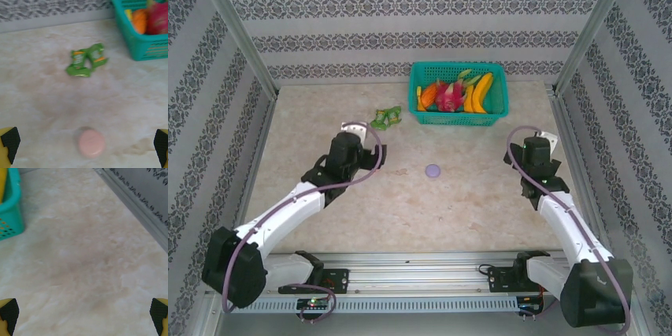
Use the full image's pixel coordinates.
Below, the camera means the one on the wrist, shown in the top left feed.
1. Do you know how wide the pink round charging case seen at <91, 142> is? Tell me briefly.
About 4.7 centimeters across.
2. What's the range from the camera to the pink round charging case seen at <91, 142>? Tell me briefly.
It's 24.4 centimeters away.
